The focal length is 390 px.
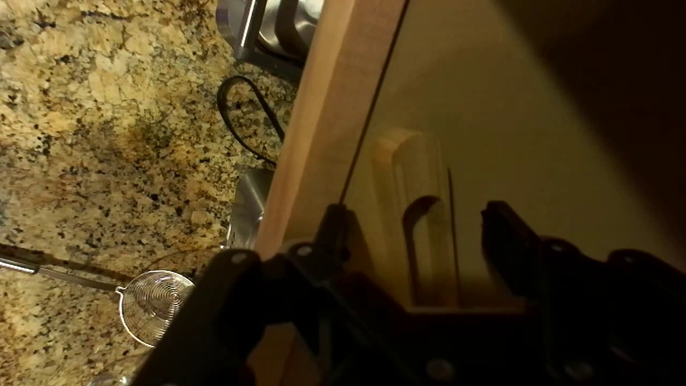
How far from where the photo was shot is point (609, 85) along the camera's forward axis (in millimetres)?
188

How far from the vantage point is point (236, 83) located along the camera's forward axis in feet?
2.006

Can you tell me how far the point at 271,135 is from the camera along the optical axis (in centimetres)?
65.5

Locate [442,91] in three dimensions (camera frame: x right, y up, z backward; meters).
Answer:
(0.039, 0.041, -0.159)

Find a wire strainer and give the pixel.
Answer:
[157, 306]

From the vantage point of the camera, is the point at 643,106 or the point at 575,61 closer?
the point at 575,61

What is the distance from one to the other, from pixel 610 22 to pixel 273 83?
521 mm

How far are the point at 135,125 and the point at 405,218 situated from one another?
0.551m

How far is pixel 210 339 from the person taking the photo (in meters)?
0.085

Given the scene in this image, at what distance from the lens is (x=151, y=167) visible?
0.608m

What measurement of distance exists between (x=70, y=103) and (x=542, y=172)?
60.7 centimetres

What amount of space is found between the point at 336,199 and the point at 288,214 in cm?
2.0

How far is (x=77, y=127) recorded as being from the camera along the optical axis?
55.9 centimetres

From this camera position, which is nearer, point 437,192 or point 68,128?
point 437,192

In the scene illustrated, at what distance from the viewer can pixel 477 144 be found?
0.567ft

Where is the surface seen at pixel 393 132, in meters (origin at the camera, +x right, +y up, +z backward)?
(0.018, 0.023, -0.151)

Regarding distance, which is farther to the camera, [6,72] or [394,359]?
[6,72]

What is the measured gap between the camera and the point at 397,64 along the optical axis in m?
0.149
